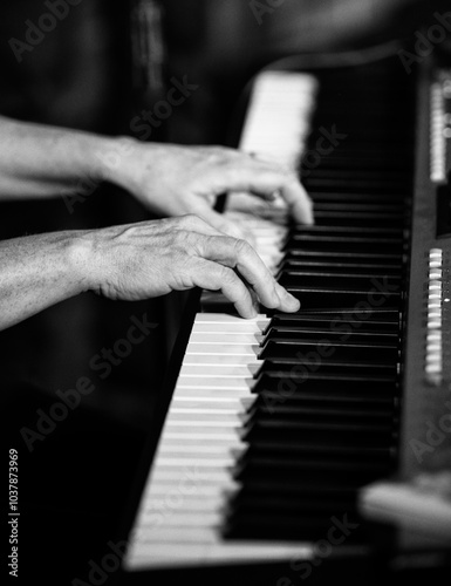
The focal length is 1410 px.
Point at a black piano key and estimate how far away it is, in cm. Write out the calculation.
Location: (325, 389)
Edge pixels: (252, 389), (397, 389)
Size in the image = 397 − 252 = 145 px
Real size ≈ 9.0 cm
Depth = focal length × real size / size in the image = 1410 × 9.0 / 145 = 87.5 cm
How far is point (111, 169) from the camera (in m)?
1.166
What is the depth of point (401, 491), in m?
0.721
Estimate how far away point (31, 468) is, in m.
1.055
